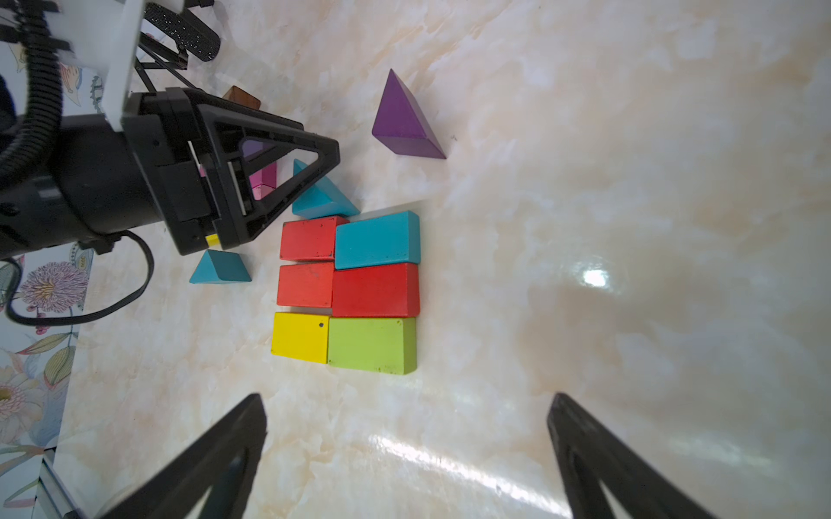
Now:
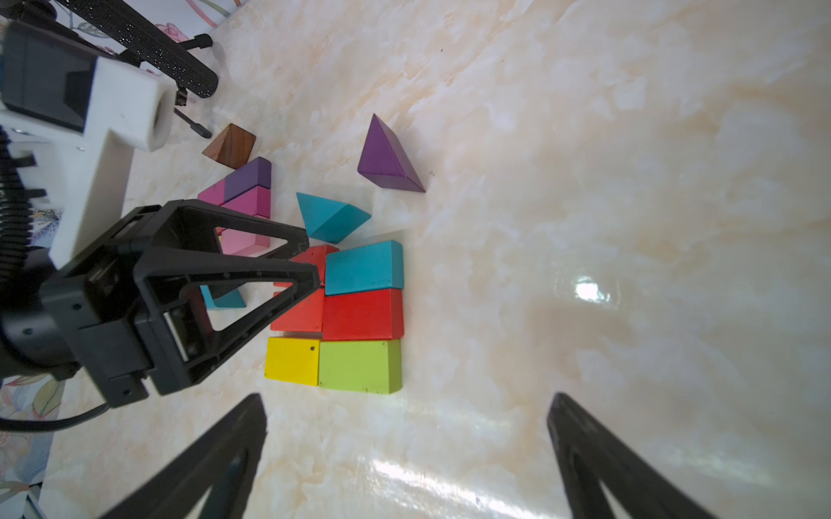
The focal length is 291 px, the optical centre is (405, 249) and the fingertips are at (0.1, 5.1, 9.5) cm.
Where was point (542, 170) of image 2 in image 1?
[584, 132]
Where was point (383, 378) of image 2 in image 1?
[397, 358]
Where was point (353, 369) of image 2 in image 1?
[365, 348]
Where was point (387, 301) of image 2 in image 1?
[402, 276]
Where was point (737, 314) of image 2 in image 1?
[819, 296]
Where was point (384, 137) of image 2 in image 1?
[402, 95]
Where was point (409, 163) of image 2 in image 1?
[429, 126]
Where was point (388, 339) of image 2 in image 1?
[403, 317]
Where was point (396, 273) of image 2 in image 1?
[413, 247]
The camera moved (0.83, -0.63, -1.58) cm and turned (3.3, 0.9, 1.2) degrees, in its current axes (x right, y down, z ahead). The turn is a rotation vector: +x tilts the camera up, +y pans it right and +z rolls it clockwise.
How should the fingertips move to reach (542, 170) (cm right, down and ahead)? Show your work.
Match in image 1: (584, 132)
Lens distortion: small
Without the rotation = (584, 132) rotated by (-3.3, -0.9, -1.2) degrees = (572, 148)
Parallax in x = 572 - 542 = 30 px
Pixels from centre = 572 - 405 = 167 px
Depth = (focal length × move right - pixels from centre × move ahead) / parallax = (291 × 0.83 - 167 × (-1.58)) / 30 = (241.53 - (-263.86)) / 30 = 505.39 / 30 = 16.8 cm
Right of the camera ≈ 8.0 cm
Down from the camera ≈ -4.3 cm
Offset = (right, down, depth) - fingertips = (8.0, -4.3, 16.8) - (0.1, 5.1, 9.5) = (7.9, -9.4, 7.3) cm
Between the fingers? no
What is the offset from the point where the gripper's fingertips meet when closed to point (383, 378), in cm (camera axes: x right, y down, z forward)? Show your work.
Match in image 1: (397, 358)
Lens distortion: small
Without the rotation = (397, 358) rotated by (-3.3, -0.9, -1.2) degrees = (395, 378)
Parallax in x = 395 - 383 = 12 px
Pixels from centre = 395 - 405 = -10 px
Depth = (focal length × move right - pixels from centre × move ahead) / parallax = (291 × 0.83 - (-10) × (-1.58)) / 12 = (241.53 - 15.8) / 12 = 225.73 / 12 = 18.8 cm
Right of the camera ≈ -1.4 cm
Down from the camera ≈ 7.8 cm
Offset = (right, down, depth) - fingertips = (-1.4, 7.8, 18.8) - (0.1, 5.1, 9.5) = (-1.5, 2.7, 9.3) cm
Between the fingers? no
